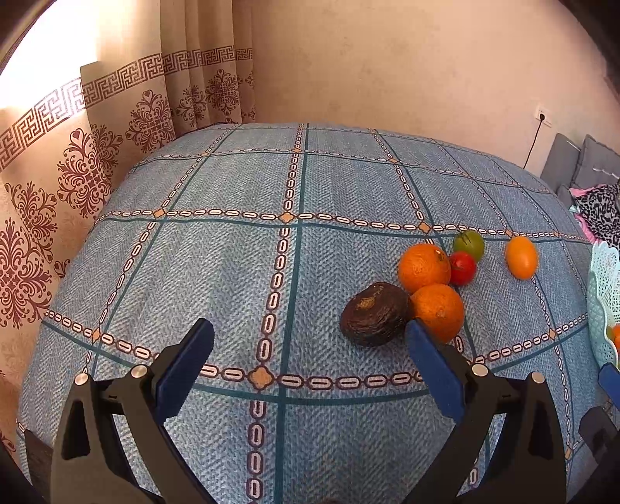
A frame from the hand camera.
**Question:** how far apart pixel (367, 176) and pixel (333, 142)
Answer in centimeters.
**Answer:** Somewhere around 10.3 centimeters.

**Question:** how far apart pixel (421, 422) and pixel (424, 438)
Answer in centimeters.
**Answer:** Somewhere around 1.1 centimeters.

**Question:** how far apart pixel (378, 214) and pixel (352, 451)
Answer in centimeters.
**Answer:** Somewhere around 18.8 centimeters.

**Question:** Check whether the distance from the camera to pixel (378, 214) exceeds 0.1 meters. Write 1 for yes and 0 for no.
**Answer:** 1

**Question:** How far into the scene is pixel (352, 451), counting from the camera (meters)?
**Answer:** Close to 0.090 meters.

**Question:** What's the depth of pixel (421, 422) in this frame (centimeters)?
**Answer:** Depth: 9.9 centimeters.

